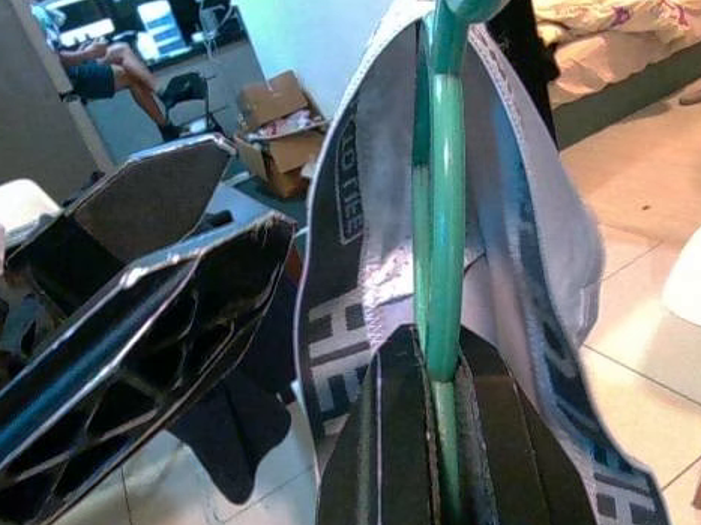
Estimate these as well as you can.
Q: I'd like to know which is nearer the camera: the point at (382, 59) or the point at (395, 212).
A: The point at (382, 59)
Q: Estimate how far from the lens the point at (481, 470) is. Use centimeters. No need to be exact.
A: 7 centimeters
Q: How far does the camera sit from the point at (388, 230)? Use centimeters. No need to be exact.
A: 15 centimeters
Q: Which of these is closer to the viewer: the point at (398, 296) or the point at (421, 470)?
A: The point at (421, 470)
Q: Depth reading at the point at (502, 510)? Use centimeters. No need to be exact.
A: 7 centimeters
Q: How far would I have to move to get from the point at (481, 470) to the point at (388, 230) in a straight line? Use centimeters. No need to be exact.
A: 8 centimeters
